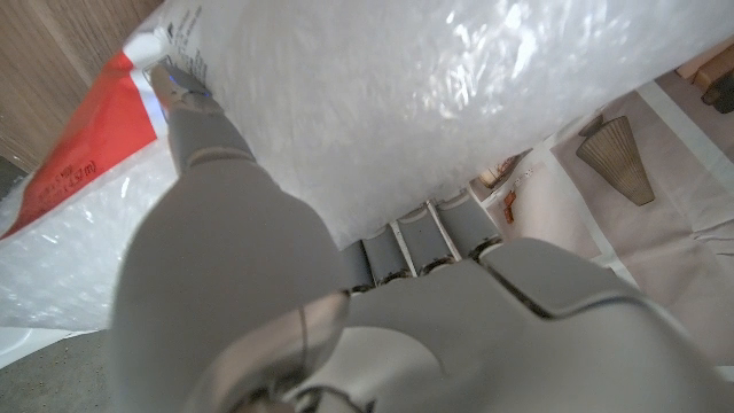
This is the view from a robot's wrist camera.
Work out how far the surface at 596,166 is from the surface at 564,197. about 67 millimetres
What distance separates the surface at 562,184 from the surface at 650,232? about 132 millimetres
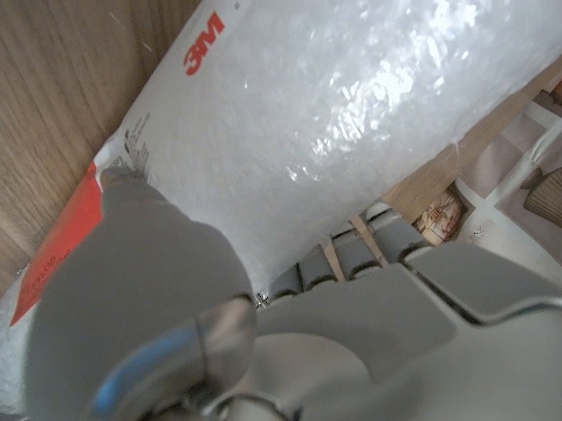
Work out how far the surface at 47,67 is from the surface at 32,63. about 6 millimetres
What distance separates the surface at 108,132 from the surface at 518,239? about 589 millimetres
